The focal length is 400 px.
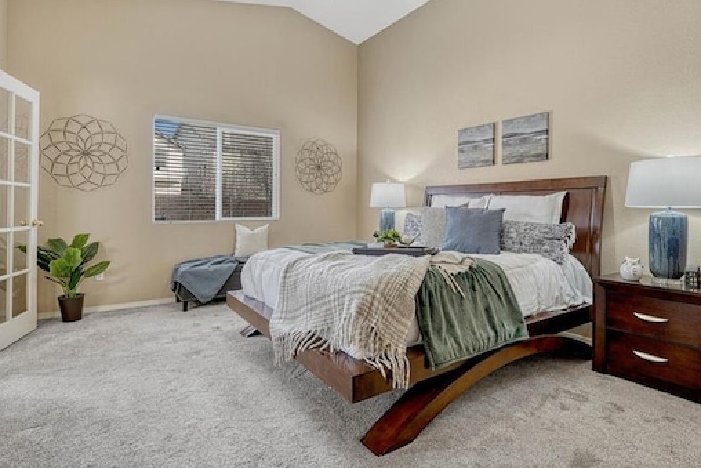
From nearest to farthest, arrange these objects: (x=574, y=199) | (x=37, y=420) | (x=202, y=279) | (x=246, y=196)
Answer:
1. (x=37, y=420)
2. (x=574, y=199)
3. (x=202, y=279)
4. (x=246, y=196)

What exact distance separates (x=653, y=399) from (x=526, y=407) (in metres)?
0.75

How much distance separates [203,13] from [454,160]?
323 cm

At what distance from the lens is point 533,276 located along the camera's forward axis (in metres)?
2.64

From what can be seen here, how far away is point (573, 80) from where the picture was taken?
3.30 m

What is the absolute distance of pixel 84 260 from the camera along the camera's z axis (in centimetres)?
355

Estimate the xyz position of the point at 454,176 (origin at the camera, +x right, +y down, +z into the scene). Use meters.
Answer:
(1.09, -0.62, 4.30)

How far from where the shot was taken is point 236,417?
2018mm

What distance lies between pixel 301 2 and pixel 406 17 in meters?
1.28

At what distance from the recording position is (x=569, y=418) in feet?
6.90

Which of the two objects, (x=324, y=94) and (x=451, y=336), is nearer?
(x=451, y=336)

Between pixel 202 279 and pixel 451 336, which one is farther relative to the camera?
pixel 202 279

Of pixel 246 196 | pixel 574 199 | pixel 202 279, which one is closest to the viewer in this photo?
pixel 574 199

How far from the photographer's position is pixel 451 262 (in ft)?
7.38

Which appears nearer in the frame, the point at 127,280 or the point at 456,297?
the point at 456,297

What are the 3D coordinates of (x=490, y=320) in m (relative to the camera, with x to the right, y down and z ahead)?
(0.76, 0.47, 2.27)

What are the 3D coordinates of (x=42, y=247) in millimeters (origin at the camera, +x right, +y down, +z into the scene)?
(-2819, 123, 3521)

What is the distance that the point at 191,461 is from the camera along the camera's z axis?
5.43 ft

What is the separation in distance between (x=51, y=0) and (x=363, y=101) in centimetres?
361

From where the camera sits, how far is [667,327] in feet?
7.84

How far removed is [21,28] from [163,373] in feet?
11.4

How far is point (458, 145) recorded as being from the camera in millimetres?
4229

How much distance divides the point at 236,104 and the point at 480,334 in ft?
12.5
